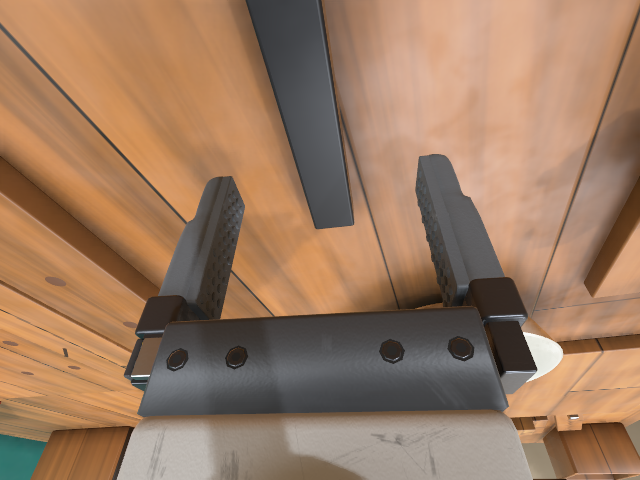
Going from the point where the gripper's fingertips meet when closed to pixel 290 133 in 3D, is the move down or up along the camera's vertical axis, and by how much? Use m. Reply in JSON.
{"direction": "up", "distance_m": 0.032}

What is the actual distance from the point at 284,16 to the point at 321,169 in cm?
7.7

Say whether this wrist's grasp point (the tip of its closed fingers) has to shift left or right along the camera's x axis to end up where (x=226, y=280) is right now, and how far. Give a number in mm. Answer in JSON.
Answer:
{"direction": "left", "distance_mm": 33}

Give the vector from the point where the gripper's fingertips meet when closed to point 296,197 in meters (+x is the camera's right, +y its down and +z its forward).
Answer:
(-0.019, -0.008, 0.109)

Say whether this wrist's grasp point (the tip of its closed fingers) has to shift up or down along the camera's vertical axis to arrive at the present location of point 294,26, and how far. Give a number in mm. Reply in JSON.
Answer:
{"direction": "up", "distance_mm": 61}

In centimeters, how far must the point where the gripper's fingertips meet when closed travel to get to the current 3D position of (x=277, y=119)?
8.2

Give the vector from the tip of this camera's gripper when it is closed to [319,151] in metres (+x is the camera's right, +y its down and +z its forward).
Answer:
(-0.002, -0.025, 0.048)

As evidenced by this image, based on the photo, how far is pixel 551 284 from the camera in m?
0.321

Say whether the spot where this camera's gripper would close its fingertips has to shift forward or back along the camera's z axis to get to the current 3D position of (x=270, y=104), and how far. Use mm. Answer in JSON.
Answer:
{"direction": "forward", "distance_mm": 55}

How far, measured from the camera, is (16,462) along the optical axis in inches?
42.20

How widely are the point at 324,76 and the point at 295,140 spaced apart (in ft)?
0.119

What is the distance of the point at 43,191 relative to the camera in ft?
0.774

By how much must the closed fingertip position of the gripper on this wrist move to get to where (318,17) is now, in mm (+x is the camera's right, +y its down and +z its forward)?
(-3, -62, -3)

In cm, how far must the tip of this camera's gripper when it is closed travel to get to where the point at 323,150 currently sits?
5.4

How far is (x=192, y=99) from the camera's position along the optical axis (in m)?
0.182

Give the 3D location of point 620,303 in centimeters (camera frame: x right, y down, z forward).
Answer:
(31.6, 6.7, 34.8)

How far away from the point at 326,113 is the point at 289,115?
0.059 ft

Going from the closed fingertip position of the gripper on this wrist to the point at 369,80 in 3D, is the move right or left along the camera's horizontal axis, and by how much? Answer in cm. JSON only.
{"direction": "right", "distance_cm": 2.4}

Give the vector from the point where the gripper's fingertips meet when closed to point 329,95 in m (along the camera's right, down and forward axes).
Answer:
(0.002, -0.044, 0.023)

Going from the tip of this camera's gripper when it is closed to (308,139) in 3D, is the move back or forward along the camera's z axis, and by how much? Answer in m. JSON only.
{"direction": "forward", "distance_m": 0.042}
